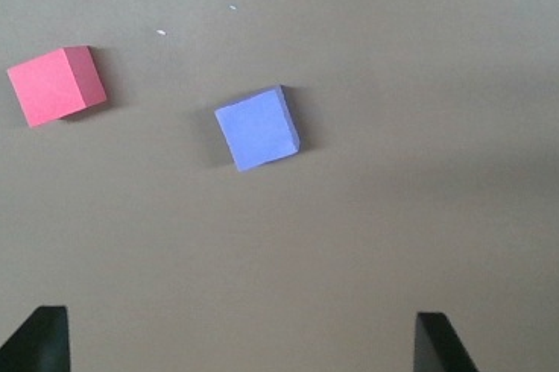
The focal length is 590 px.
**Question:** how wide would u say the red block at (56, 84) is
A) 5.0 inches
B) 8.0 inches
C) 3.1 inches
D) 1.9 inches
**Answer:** C) 3.1 inches

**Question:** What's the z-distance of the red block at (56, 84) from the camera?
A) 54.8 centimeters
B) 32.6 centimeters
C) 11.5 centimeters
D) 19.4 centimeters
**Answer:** A) 54.8 centimeters

